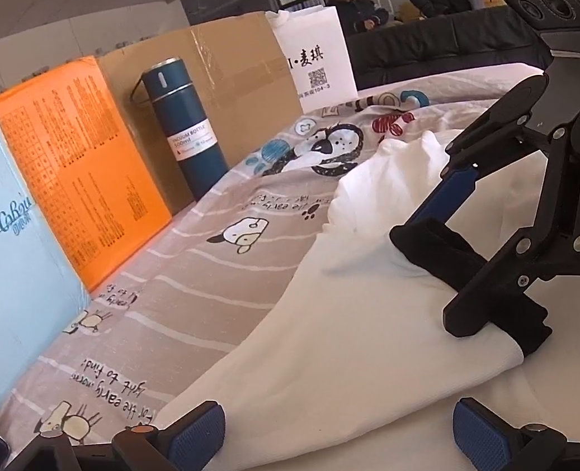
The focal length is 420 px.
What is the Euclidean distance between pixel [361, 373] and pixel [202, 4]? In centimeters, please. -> 682.9 centimeters
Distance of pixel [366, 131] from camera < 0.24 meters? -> no
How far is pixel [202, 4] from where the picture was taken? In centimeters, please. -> 571.9 centimeters
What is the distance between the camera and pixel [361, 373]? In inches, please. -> 6.5 inches
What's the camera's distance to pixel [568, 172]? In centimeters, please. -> 14.4 centimeters
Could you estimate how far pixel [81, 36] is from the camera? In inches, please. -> 172.7 inches
